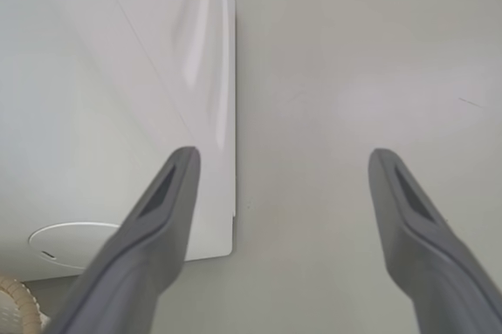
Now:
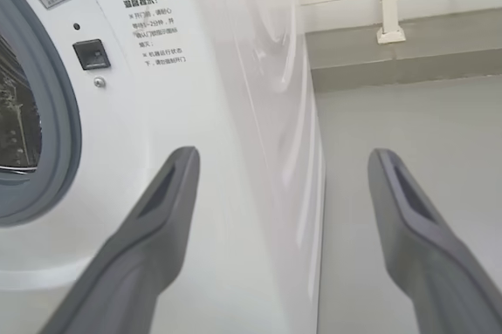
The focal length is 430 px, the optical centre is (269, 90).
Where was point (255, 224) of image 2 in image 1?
[64, 39]
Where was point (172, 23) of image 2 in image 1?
out of view
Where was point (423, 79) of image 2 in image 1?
out of view
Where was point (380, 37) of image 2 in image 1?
out of view
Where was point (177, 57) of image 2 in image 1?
out of view
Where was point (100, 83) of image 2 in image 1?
out of view
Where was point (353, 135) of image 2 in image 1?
out of view
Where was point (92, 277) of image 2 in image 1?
on the gripper
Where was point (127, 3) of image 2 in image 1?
out of view
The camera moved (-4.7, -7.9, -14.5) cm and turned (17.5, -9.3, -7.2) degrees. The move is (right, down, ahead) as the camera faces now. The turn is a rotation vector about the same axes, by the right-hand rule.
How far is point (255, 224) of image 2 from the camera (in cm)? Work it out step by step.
Same point in image 1: (64, 39)
Lens distortion: small
Without the rotation = (64, 39) rotated by (-17.5, 9.3, 7.2) degrees = (143, 151)
Shift in x = 143 − 255 = -112 px
Pixels from centre = 143 − 269 = -126 px
Depth = (focal length × move right − pixels from centre × move ahead) ÷ shift = (430 × (-4.7) − (-126) × (-14.5)) ÷ (-112) = (-2021 − 1827) ÷ (-112) = -3848 ÷ (-112) = 34.4 cm
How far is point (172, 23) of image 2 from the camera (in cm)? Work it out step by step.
Same point in image 1: out of view, so can't triangulate
Estimated depth ≈ 26.3 cm
